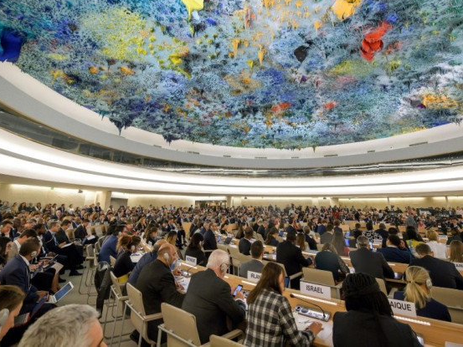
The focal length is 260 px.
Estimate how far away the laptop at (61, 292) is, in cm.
277.7
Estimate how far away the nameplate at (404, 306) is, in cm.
268.0
